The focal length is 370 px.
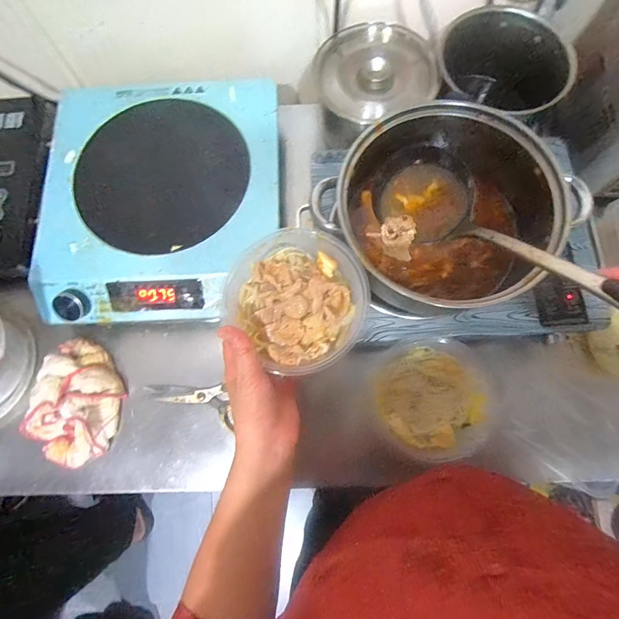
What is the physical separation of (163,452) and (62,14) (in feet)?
2.21

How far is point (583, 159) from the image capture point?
20.18 inches

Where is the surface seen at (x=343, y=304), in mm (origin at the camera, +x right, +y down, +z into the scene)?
(35, -5, 374)

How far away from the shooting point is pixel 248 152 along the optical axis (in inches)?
20.54

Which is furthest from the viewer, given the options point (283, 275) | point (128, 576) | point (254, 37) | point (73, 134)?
point (128, 576)

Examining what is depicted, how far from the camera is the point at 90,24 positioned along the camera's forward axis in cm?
58.9

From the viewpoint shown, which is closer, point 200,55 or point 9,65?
point 9,65

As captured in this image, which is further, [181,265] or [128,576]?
[128,576]

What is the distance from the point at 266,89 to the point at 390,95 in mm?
182

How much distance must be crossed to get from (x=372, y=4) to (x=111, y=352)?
2.009 ft

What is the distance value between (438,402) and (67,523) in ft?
2.21

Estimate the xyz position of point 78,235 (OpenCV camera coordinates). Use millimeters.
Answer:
(-311, -99, 496)

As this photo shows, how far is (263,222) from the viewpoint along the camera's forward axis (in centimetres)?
49.5

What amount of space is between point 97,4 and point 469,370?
2.562 feet

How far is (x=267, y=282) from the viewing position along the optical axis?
1.231ft

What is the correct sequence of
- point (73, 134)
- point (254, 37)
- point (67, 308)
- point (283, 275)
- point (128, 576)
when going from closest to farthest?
point (283, 275) < point (67, 308) < point (73, 134) < point (254, 37) < point (128, 576)

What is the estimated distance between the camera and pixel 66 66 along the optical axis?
0.58 metres

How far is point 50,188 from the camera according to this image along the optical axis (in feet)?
1.66

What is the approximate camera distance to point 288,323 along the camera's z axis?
1.203 ft

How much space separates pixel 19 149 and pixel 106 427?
446 mm

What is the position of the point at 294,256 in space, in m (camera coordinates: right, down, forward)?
(-0.016, -0.056, 0.386)

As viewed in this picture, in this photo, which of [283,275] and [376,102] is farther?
[376,102]

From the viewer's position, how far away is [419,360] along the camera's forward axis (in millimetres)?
459
